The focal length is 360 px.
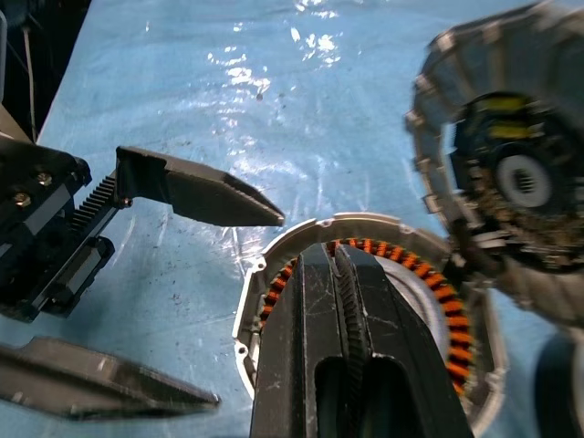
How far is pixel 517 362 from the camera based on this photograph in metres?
0.15

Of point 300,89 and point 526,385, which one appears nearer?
point 526,385

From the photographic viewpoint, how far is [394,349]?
0.06 m

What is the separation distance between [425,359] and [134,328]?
0.472 feet

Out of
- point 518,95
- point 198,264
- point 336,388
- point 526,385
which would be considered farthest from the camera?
point 198,264

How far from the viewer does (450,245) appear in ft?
0.47

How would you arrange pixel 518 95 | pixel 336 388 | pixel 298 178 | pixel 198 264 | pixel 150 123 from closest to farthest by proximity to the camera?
pixel 336 388 < pixel 518 95 < pixel 198 264 < pixel 298 178 < pixel 150 123

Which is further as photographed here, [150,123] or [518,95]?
[150,123]

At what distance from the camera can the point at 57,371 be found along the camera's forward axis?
94 millimetres

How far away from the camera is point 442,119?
0.384ft

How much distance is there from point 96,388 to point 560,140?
0.13 m

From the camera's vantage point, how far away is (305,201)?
209 millimetres

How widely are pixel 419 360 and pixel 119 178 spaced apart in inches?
5.46

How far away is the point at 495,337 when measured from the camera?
0.12 meters

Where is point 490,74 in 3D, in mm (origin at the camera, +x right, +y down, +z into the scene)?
(50, -37, 89)

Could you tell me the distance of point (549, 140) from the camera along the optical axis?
0.283 ft

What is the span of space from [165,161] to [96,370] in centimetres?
8.1

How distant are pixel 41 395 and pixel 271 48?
322 millimetres

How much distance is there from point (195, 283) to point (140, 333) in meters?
0.03

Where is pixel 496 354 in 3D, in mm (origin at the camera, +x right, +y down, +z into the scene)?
(68, 44, 118)

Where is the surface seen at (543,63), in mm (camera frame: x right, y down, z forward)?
(53, -33, 75)

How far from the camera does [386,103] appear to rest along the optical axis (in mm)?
267

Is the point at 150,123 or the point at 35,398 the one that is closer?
the point at 35,398
